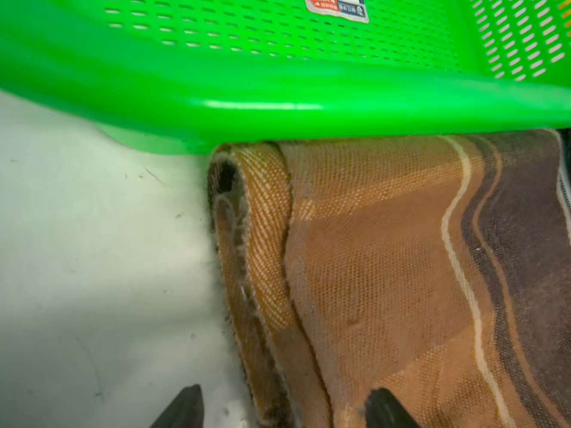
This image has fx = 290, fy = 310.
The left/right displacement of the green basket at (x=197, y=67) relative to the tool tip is 19 mm left.
